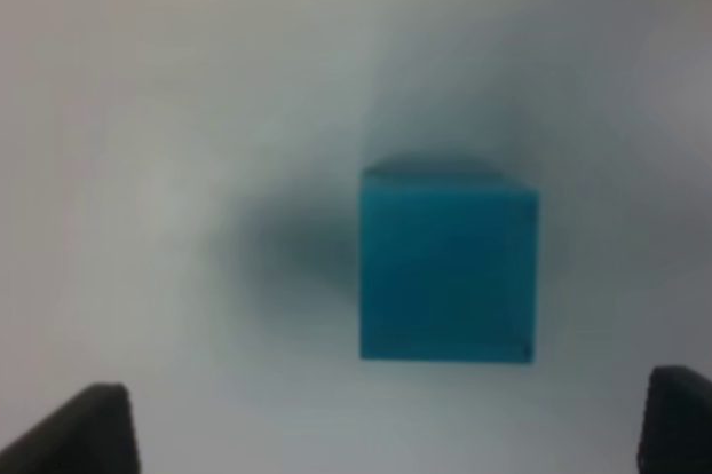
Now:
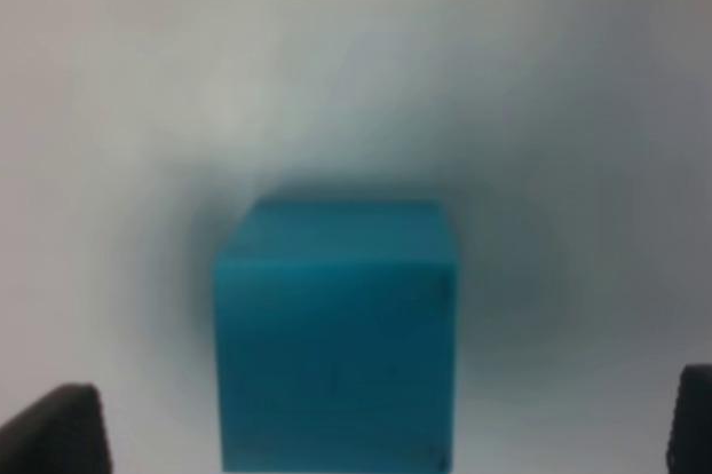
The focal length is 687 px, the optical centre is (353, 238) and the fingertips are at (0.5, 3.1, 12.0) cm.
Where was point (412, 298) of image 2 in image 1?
[507, 222]
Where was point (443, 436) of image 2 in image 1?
[528, 329]
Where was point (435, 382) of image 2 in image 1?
[523, 287]
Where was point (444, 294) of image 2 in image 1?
[530, 216]
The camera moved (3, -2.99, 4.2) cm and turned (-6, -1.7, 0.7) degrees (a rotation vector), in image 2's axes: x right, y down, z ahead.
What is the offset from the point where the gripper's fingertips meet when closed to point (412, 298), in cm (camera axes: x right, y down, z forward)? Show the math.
Same point in image 1: (507, 222)
Lens distortion: small
With the camera's turn undone = (507, 222) rotated by (6, 1.7, -0.7) degrees = (529, 147)
Parallax in y = 147 - 298 = -151 px
Pixels from centre = 147 - 238 = -91 px
Depth = (focal length * move down - pixels from centre * move ahead) / parallax = (687 * (-2.99) - (-91) * 4.2) / (-151) = (-2054.13 - (-382.2)) / (-151) = -1671.93 / (-151) = 11.1 cm
Right of the camera = (x - centre x) * depth / focal length = (412 - 353) * 11.1 / 687 = 1.0 cm
Down from the camera = (y - centre y) * depth / focal length = (298 - 238) * 11.1 / 687 = 1.0 cm
From the fingertips = (right, down, depth) - fingertips = (1.0, 1.0, 11.1) - (0.5, 3.1, 12.0) = (0.5, -2.1, -0.9) cm
Would closing now pinch that exact spot? no
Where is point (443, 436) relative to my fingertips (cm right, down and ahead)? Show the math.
Same point in image 1: (528, 329)
Lens distortion: small
With the camera's turn undone = (528, 329) rotated by (6, 1.7, -0.7) degrees = (549, 255)
Parallax in y = 255 - 436 = -181 px
Pixels from centre = 255 - 238 = 17 px
Depth = (focal length * move down - pixels from centre * move ahead) / parallax = (687 * (-2.99) - 17 * 4.2) / (-181) = (-2054.13 - 71.4) / (-181) = -2125.53 / (-181) = 11.7 cm
Right of the camera = (x - centre x) * depth / focal length = (443 - 353) * 11.7 / 687 = 1.5 cm
Down from the camera = (y - centre y) * depth / focal length = (436 - 238) * 11.7 / 687 = 3.4 cm
From the fingertips = (right, down, depth) - fingertips = (1.5, 3.4, 11.7) - (0.5, 3.1, 12.0) = (1.0, 0.3, -0.3) cm
Would closing now pinch that exact spot? yes
